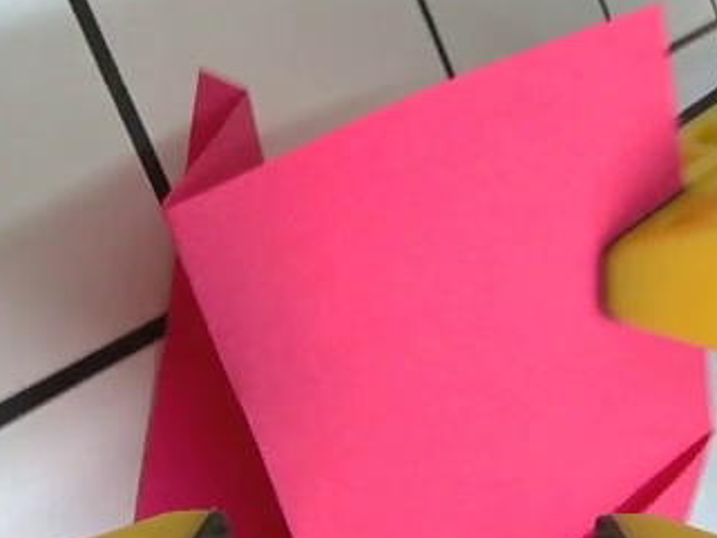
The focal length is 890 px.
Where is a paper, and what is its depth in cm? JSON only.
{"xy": [427, 364], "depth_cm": 14.0}
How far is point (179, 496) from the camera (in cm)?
15.8
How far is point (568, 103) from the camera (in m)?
0.147
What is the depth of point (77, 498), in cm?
14.7
